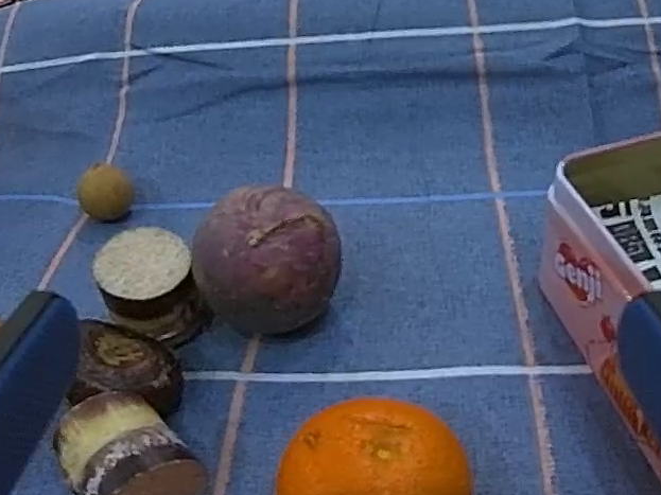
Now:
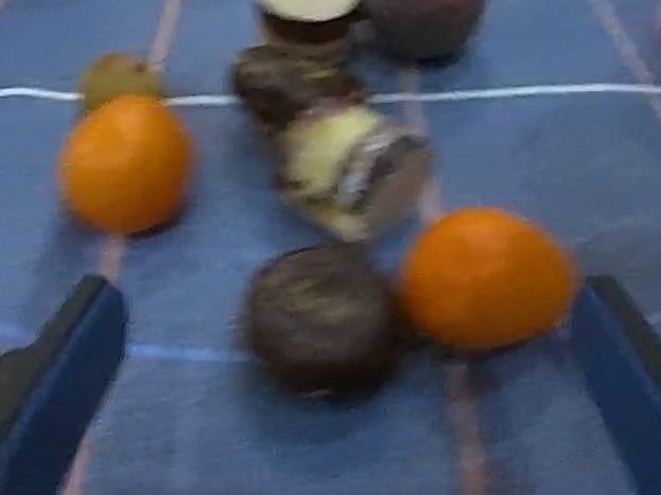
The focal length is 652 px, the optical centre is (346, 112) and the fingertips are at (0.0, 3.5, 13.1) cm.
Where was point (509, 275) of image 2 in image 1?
out of view
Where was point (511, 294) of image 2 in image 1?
out of view
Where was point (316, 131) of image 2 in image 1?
[83, 428]
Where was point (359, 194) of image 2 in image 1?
out of view
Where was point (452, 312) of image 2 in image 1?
out of view
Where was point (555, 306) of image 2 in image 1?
out of view
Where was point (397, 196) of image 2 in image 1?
out of view
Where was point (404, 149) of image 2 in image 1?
[161, 458]
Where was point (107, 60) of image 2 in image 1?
out of view
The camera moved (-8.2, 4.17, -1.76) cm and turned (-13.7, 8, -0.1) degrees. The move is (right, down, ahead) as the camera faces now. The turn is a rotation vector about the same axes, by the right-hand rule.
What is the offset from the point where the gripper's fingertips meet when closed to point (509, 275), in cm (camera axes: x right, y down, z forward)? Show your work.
Match in image 1: out of view, so can't triangulate
Depth by eye ≈ 13.6 cm
Right of the camera ≈ 3.6 cm
Down from the camera ≈ 3.5 cm
Offset = (right, down, depth) − fingertips = (3.6, 3.5, 13.6) − (0.0, 3.5, 13.1) = (3.6, 0.0, 0.5) cm
Between the fingers? maybe
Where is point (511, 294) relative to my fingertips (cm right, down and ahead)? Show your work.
Match in image 1: out of view, so can't triangulate
Depth by eye ≈ 13.5 cm
Right of the camera ≈ 3.6 cm
Down from the camera ≈ 4.0 cm
Offset = (right, down, depth) − fingertips = (3.6, 4.0, 13.5) − (0.0, 3.5, 13.1) = (3.6, 0.5, 0.4) cm
Between the fingers? maybe
